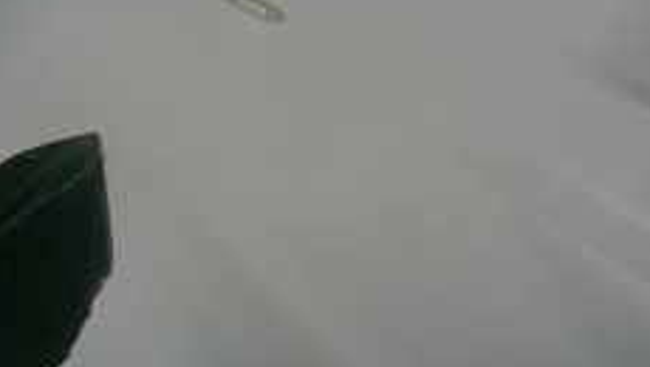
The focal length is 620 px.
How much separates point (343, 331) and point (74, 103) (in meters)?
0.157

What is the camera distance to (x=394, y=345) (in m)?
0.173

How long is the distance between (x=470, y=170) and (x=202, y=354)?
106mm

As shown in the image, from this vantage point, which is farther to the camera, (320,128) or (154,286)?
(320,128)

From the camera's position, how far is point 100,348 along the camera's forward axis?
18.1 centimetres

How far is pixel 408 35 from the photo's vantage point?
0.889 feet

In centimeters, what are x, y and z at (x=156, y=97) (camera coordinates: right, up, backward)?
(-7.0, 3.6, -25.7)

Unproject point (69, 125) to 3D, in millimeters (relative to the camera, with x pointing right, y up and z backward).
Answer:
(-103, 24, -250)

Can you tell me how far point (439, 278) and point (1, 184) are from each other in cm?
13.7

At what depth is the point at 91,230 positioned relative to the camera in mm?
81

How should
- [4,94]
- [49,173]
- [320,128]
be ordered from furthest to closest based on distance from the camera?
1. [4,94]
2. [320,128]
3. [49,173]

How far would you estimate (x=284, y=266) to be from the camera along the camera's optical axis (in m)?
0.194

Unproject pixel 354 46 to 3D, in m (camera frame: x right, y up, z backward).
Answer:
(0.013, 0.061, -0.268)

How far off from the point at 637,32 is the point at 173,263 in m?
0.212

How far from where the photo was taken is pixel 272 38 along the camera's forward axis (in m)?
0.278

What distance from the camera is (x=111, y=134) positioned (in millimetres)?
244

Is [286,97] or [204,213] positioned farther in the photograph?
[286,97]

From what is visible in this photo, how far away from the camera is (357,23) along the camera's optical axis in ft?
0.919

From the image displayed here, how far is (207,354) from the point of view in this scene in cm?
17.7

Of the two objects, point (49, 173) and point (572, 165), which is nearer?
point (49, 173)

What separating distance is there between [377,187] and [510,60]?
0.292ft

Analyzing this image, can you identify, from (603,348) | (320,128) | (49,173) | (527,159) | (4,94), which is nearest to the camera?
(49,173)

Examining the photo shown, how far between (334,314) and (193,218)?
0.061 metres
